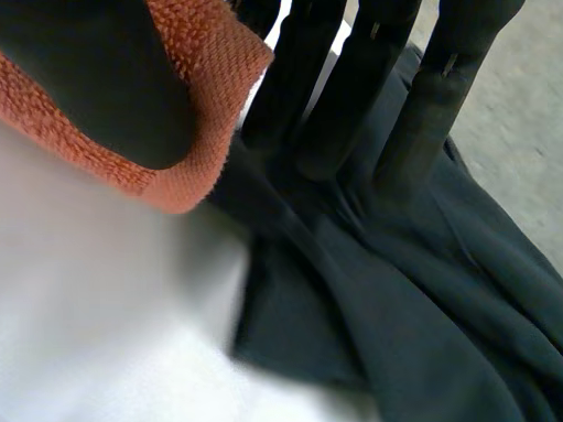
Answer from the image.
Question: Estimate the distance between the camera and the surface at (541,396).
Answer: 18.7 centimeters

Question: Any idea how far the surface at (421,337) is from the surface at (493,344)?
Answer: 3.6 centimeters

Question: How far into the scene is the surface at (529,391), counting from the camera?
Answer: 18.7 centimeters

